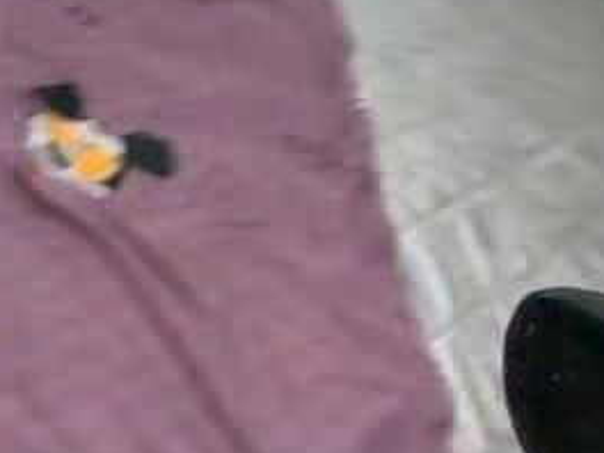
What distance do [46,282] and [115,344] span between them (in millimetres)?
64

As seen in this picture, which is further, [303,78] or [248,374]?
[303,78]

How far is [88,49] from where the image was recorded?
2.689 feet

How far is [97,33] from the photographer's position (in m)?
0.846

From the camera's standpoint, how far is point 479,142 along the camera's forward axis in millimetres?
1000

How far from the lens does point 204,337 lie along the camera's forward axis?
0.592 meters

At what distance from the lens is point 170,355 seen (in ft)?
1.877

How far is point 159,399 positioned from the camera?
54.3 centimetres

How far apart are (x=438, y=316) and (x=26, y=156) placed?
339mm

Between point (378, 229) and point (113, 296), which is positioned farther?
point (378, 229)

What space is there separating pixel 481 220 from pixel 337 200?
16.7 cm

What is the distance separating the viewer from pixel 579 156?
1.053 meters

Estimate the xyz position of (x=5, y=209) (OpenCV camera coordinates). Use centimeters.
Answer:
(-20.4, -1.2, 62.2)

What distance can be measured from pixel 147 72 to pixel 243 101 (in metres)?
0.090

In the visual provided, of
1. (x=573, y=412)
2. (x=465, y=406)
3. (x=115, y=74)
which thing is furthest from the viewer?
(x=115, y=74)

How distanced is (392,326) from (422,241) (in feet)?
0.554

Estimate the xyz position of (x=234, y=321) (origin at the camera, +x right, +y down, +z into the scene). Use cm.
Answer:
(-4.5, 6.2, 61.1)

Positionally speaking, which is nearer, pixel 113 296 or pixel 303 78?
pixel 113 296

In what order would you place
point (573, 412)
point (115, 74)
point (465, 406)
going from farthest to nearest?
point (115, 74), point (465, 406), point (573, 412)

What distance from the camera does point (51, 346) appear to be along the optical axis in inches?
21.39

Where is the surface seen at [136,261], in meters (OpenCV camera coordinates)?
(-0.113, 0.024, 0.625)

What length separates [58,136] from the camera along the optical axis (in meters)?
0.708

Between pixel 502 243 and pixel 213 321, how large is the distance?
0.346 metres
